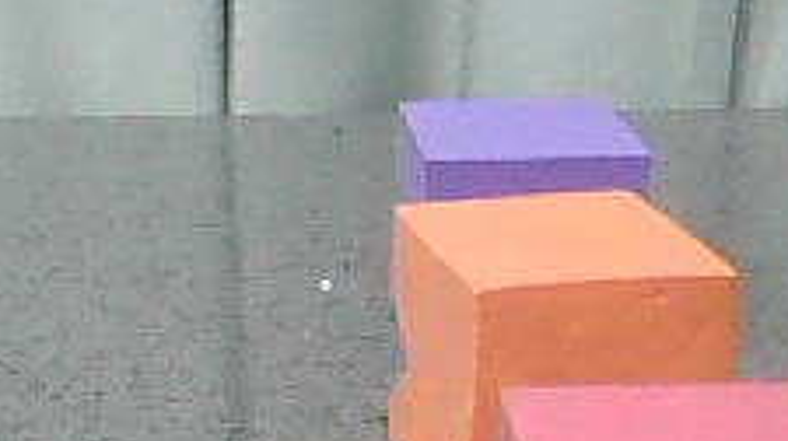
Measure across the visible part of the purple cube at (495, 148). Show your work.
True size ≈ 6.6 cm
Edge pixels: (401, 148), (646, 148)
Apparent size = 646 - 401 = 245 px
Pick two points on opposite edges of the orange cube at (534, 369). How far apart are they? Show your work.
True size ≈ 7.4 cm
Edge pixels: (408, 369), (733, 369)
Apparent size = 733 - 408 = 325 px
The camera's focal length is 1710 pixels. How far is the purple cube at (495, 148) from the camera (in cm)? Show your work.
Distance from the camera = focal length × true size / apparent size = 1710 × 6.6 / 245 = 46.1 cm
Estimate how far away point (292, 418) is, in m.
0.440
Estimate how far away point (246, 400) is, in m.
0.449
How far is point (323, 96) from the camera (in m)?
0.713
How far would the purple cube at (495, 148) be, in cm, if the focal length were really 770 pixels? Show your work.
Distance from the camera = focal length × true size / apparent size = 770 × 6.6 / 245 = 20.7 cm
